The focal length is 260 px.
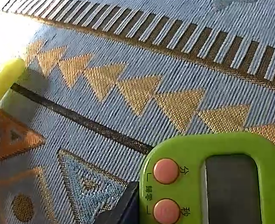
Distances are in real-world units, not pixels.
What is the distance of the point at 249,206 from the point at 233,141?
0.091 ft

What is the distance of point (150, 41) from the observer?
16.7cm

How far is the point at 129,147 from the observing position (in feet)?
0.457

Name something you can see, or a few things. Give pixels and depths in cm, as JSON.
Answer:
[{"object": "green digital timer", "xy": [217, 212], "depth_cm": 9.4}]

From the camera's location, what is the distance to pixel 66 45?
18.8 centimetres

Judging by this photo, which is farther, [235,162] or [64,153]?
[64,153]

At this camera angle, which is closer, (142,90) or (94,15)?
(142,90)

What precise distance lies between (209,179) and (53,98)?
0.116 metres

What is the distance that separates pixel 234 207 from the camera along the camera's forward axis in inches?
3.65

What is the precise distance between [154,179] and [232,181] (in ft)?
0.105

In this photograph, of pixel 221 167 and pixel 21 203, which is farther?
pixel 21 203

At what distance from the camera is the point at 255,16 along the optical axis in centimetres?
15.4

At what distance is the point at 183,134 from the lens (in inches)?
5.27

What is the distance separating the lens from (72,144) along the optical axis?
0.494 feet

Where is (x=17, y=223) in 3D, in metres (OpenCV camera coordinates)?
(-0.079, 0.065, 0.140)

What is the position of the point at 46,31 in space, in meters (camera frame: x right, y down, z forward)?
(-0.079, -0.065, 0.202)

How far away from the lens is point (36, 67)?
0.187m

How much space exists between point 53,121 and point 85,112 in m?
0.024
